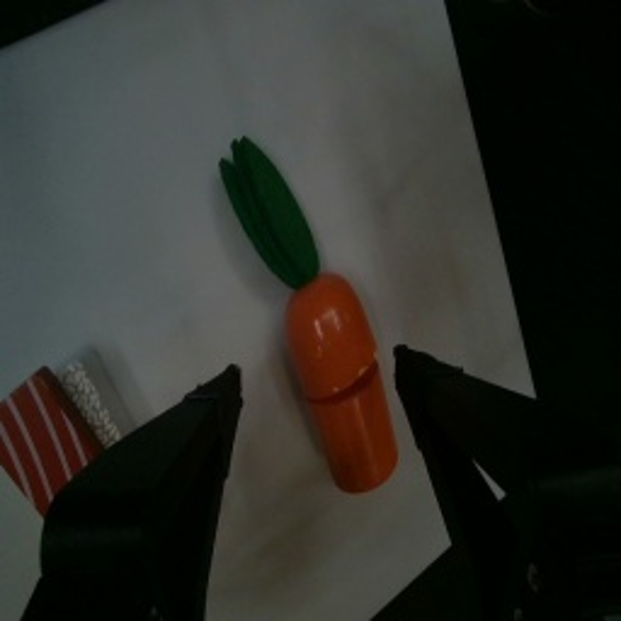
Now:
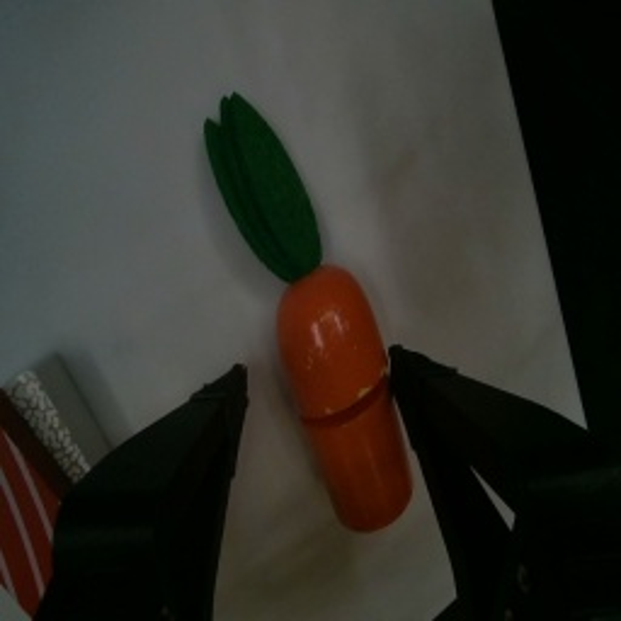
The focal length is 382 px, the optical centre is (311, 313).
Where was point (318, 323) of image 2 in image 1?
[320, 320]
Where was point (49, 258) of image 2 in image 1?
[89, 265]
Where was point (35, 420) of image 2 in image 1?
[81, 402]
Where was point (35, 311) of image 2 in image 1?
[75, 310]
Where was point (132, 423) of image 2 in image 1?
[154, 406]
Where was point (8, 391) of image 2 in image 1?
[60, 378]
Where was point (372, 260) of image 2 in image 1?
[363, 267]
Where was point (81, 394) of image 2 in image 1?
[114, 382]
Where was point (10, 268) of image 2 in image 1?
[56, 273]
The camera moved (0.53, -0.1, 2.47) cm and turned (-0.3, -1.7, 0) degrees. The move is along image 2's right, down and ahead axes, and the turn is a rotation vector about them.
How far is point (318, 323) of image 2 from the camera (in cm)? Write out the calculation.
In image 1: (320, 320)
Lens distortion: small
With the camera's turn undone = (320, 320) rotated by (0.3, 1.7, 0) degrees = (331, 318)
Disparity in x = 331 - 318 = 13 px
Pixels from centre = 331 - 311 = 20 px
Depth = (focal length * move right - pixels from centre * move ahead) / disparity = (382 * 0.53 - 20 * 2.47) / 13 = (202.46 - 49.4) / 13 = 153.06 / 13 = 11.8 cm
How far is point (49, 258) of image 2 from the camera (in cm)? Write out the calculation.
In image 1: (89, 265)
Lens distortion: small, but non-square pixels can throw off triangulation
Depth ≈ 13.0 cm
